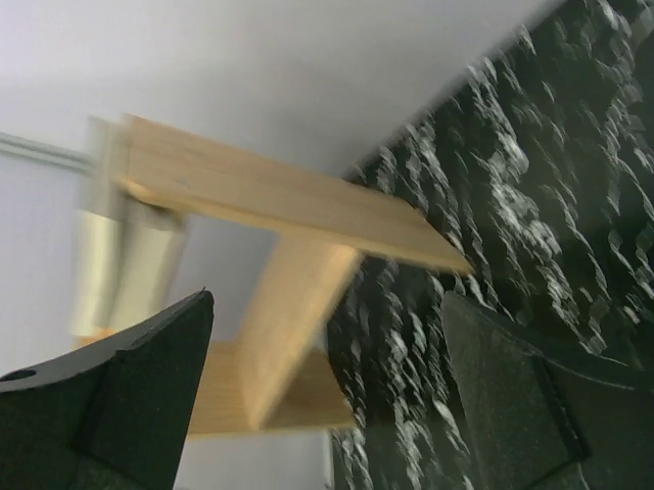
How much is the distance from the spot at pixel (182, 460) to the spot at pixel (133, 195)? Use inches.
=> Approximately 23.0 inches.
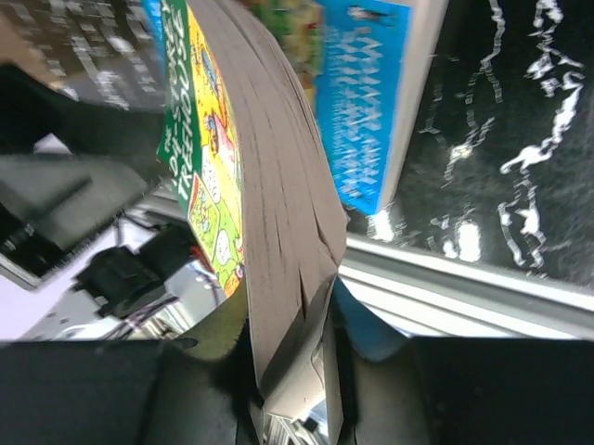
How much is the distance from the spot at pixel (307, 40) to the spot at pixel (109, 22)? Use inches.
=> Approximately 9.9 inches.
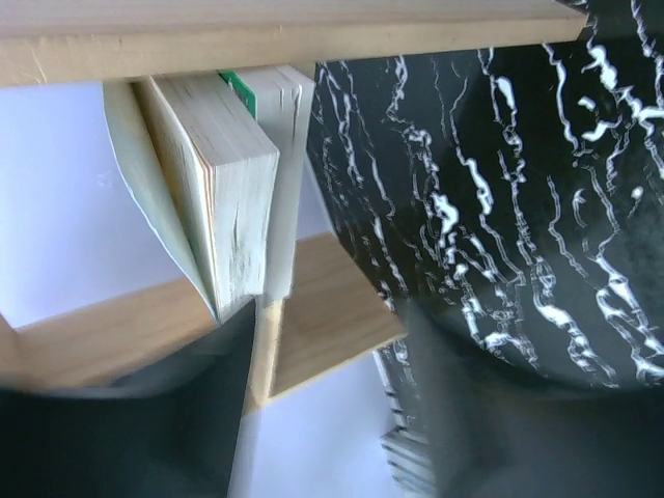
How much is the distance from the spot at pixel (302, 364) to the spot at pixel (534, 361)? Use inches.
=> Approximately 9.8 inches.
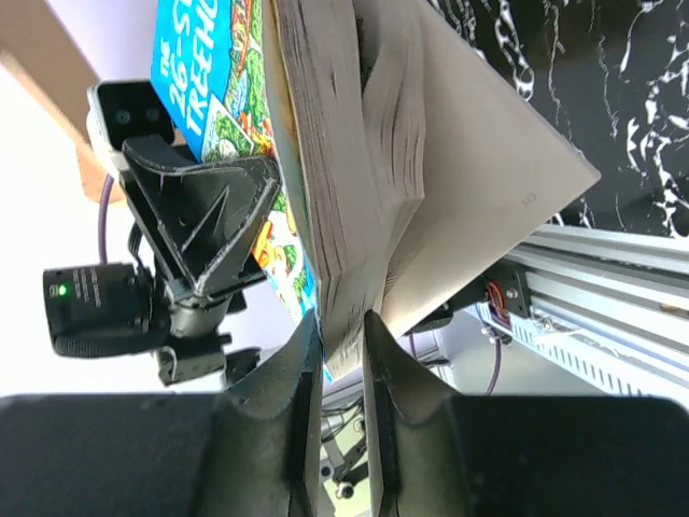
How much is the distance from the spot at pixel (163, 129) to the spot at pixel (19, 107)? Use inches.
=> Approximately 23.8 inches.
